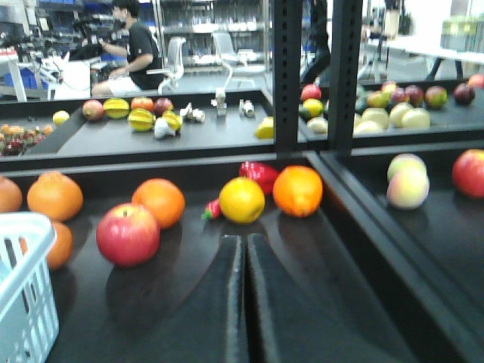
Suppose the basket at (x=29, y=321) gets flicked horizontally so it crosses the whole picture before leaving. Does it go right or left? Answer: right
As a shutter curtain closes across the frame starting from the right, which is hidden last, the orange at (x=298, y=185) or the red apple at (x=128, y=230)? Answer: the red apple
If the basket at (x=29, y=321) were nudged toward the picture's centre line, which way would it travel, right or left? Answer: right
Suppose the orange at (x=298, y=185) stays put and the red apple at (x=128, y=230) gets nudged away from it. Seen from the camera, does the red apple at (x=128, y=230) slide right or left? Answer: left
